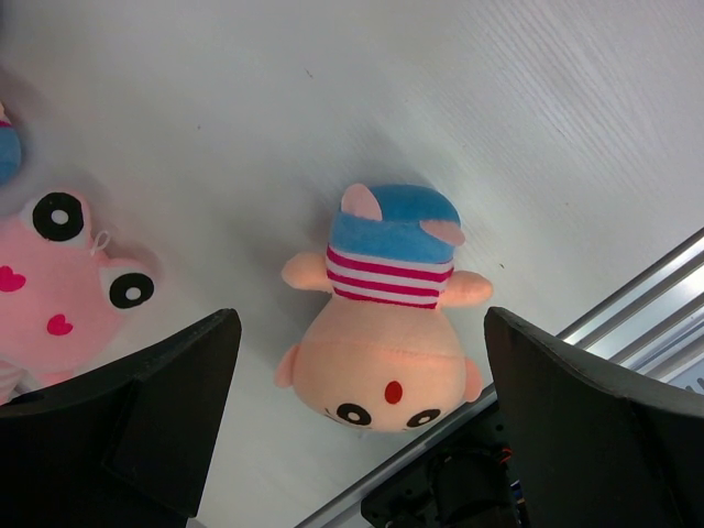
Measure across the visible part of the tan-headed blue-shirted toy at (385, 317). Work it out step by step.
Actual size ≈ 15.2 cm
Endpoints: (379, 431), (392, 185)
Size in the image = √((392 - 379)² + (431 - 185)²) = 246 px
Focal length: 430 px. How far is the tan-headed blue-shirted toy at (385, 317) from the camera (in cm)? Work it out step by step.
Distance from the camera = focal length · actual size / size in the image = 430 · 15.2 / 246 = 26.6 cm
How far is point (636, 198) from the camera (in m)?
0.310
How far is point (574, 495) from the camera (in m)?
0.086
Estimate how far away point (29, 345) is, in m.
0.266
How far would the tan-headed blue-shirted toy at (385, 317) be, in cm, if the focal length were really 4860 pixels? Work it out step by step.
Distance from the camera = focal length · actual size / size in the image = 4860 · 15.2 / 246 = 300.3 cm
